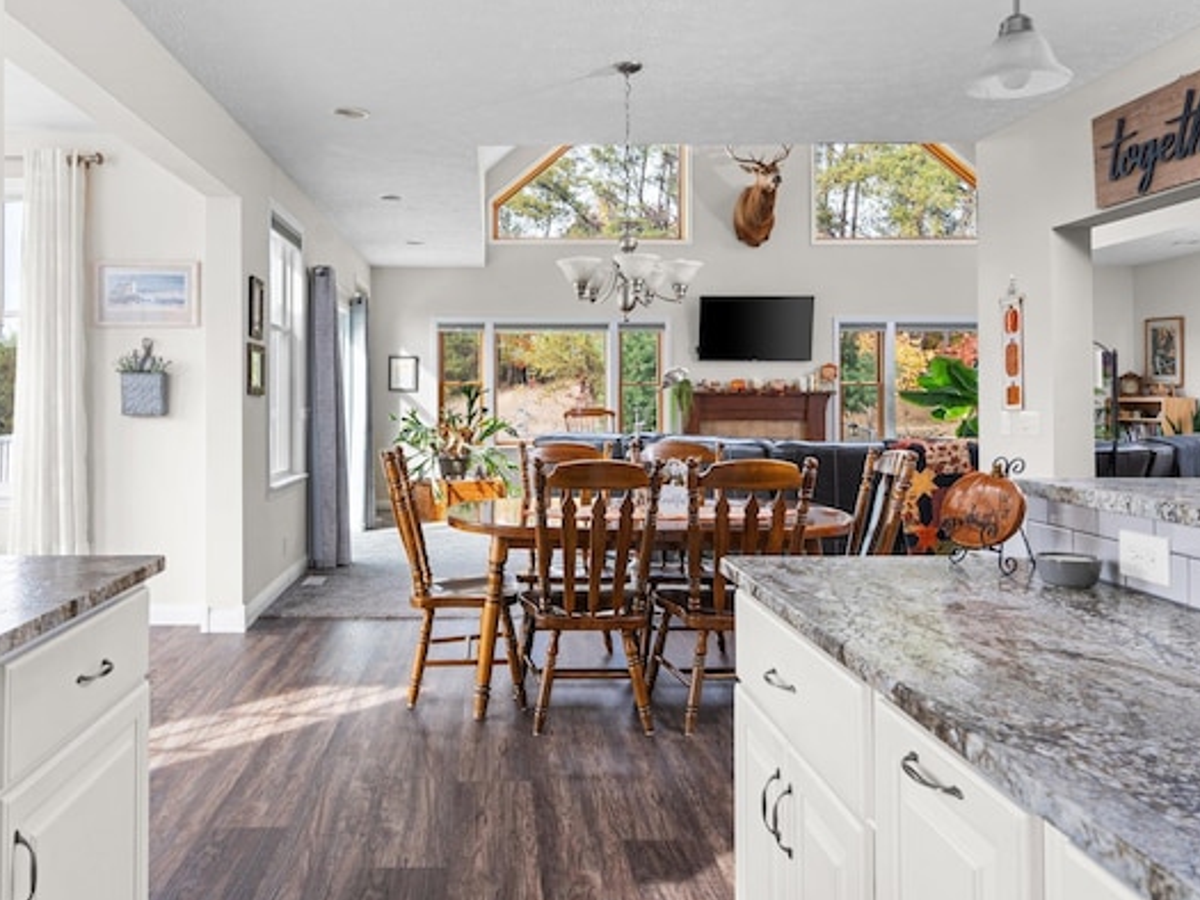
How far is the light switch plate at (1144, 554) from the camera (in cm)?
150.6
